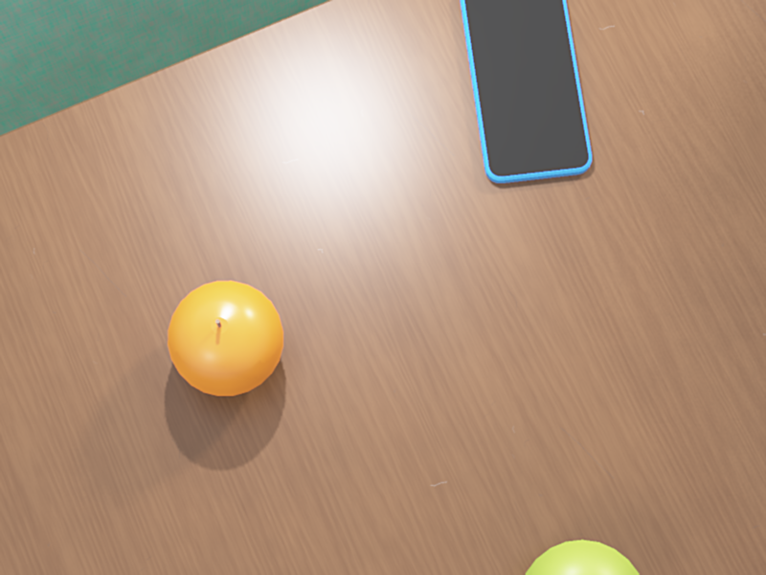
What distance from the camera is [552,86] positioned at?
938mm

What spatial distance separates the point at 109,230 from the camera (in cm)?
92.2

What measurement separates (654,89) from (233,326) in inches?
12.92

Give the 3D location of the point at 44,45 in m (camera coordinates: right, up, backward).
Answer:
(-0.275, 0.196, -1.154)

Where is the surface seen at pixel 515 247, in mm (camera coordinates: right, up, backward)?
(86, 26, -917)

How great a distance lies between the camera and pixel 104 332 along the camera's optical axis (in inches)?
35.61

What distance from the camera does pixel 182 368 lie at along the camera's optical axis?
2.791ft

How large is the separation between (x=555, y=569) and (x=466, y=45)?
35.7 centimetres

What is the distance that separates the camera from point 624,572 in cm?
80.5

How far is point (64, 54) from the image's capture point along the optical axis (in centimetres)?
118.0

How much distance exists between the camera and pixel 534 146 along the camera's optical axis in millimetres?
927

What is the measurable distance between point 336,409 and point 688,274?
0.242 metres

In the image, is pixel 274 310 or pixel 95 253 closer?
pixel 274 310

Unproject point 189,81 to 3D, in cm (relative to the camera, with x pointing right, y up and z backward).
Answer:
(-13.0, 13.7, -95.0)

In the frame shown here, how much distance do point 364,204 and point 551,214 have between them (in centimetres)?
12.2

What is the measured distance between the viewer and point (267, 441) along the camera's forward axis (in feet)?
2.904

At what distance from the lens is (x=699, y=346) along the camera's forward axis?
899 mm

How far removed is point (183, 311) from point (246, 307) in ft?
0.126

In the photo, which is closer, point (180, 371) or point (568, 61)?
point (180, 371)

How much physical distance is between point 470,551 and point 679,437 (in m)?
0.148

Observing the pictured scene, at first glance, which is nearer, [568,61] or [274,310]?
[274,310]
